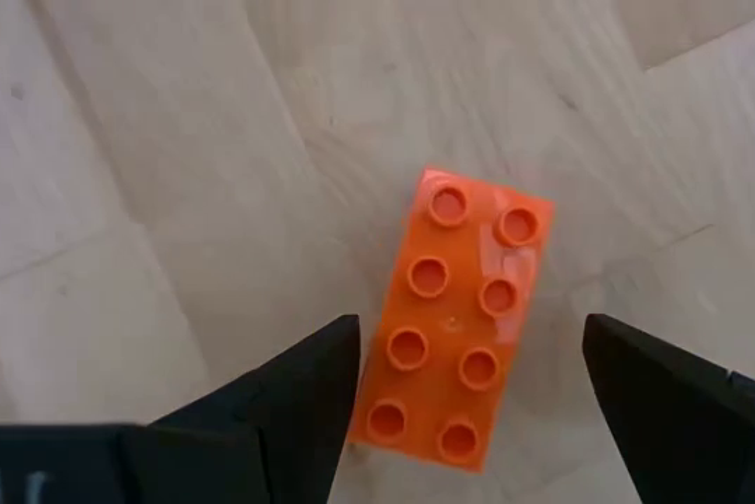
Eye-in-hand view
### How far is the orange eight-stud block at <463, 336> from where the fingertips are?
0.015 metres.

